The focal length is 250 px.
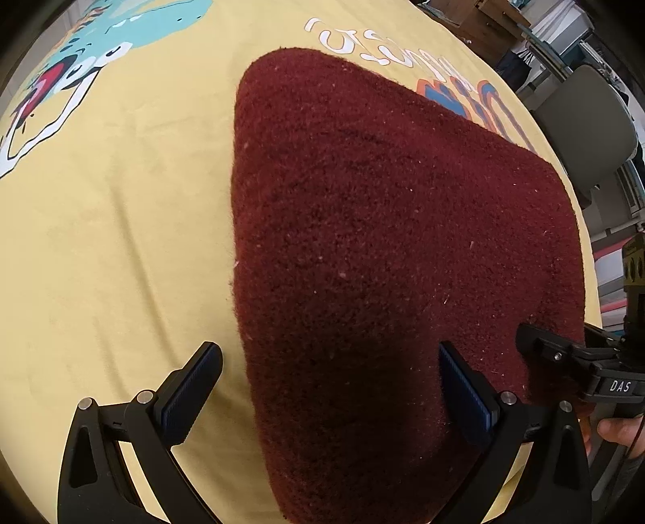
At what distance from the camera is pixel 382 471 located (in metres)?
0.08

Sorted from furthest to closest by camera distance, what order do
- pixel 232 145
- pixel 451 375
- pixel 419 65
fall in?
pixel 419 65 → pixel 232 145 → pixel 451 375

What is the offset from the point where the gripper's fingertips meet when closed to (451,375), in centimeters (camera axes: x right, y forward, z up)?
(5.3, -4.3, -0.9)

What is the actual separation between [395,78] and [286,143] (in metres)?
0.14

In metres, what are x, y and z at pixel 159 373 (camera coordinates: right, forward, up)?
(-0.075, 0.087, -0.047)

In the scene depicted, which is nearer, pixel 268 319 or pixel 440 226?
pixel 268 319

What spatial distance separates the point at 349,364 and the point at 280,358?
0.03m

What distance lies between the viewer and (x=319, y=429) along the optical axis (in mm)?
76

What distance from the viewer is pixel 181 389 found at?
6.6 cm

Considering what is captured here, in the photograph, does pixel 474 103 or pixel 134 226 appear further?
pixel 474 103

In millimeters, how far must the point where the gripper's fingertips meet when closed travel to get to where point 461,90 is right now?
287

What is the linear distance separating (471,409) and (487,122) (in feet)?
0.85

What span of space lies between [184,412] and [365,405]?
0.07 m

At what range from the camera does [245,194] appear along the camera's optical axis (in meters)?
0.10

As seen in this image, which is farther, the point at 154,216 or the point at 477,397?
the point at 154,216

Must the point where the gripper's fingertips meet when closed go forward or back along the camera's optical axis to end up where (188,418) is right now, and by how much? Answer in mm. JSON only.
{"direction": "back", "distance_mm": 65}

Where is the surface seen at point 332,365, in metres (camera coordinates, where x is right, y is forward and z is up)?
(0.003, 0.083, -0.034)

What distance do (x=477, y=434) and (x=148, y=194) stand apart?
0.553 feet

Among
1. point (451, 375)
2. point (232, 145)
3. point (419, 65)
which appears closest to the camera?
point (451, 375)

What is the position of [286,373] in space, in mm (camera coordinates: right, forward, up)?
(-13, 81, -37)

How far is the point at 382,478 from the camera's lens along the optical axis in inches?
2.96

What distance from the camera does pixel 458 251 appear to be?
11.9 cm

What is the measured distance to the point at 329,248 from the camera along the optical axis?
0.09 metres

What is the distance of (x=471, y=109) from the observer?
0.18m

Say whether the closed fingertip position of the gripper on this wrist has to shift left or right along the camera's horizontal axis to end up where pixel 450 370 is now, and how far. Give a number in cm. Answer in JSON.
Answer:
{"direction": "right", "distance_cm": 5.4}

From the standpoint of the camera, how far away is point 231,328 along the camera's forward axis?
0.10 metres

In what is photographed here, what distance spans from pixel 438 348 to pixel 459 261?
47 mm
